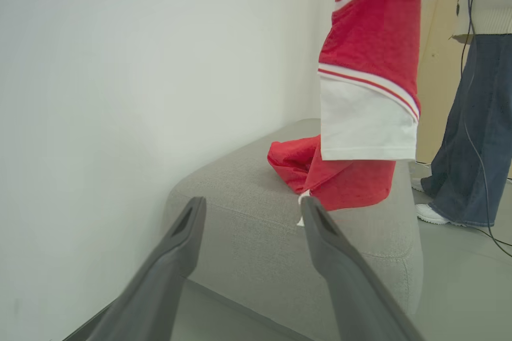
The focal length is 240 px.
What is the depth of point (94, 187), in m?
0.480
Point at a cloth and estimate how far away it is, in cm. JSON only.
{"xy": [503, 55], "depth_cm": 69.7}
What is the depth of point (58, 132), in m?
0.402
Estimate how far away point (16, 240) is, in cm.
38.2
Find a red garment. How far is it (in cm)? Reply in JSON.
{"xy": [348, 183], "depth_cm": 37.0}
